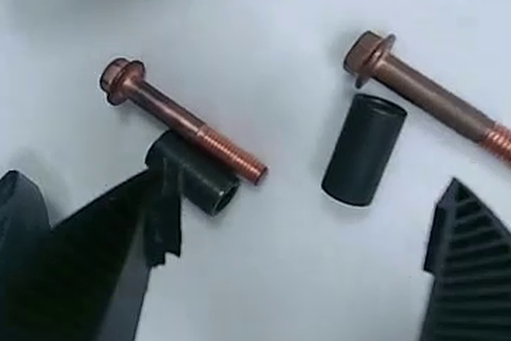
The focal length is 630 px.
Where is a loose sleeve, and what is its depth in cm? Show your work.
Location: (363, 151)
Edges: (343, 203), (382, 99)
Apparent size = sqrt((382 - 343)**2 + (203 - 99)**2) = 111 px
Real size ~ 3.6 cm
Depth = focal length * real size / apparent size = 630 * 3.6 / 111 = 20.4 cm
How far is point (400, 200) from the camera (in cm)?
20.9
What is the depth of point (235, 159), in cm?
22.8
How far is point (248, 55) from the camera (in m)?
0.229
